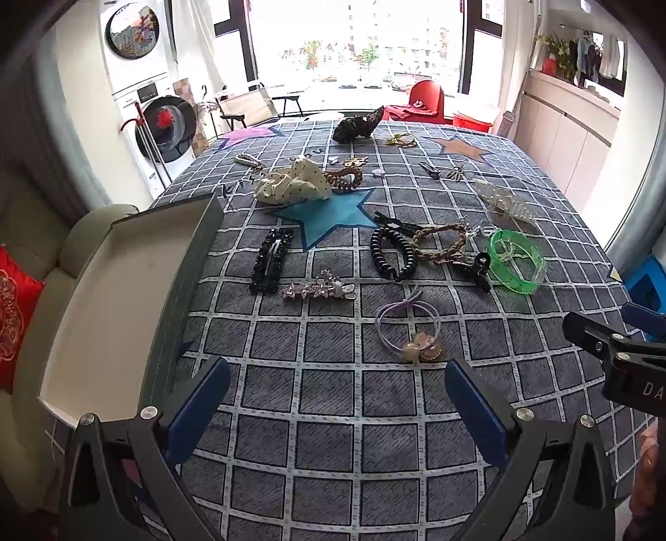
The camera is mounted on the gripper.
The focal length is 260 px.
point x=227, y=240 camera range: 26.9 cm
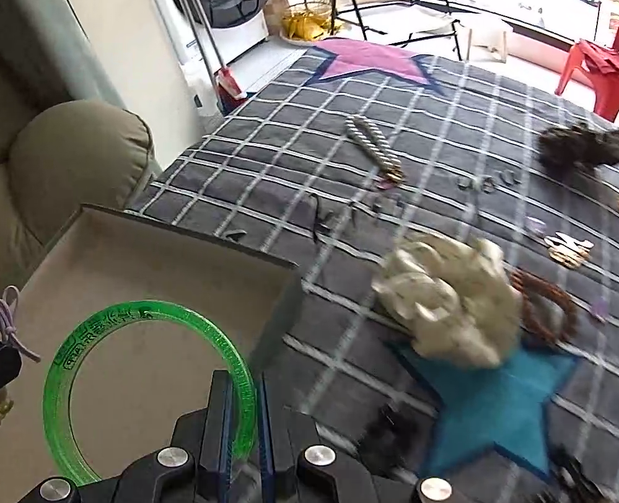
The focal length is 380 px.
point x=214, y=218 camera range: 30.1 cm
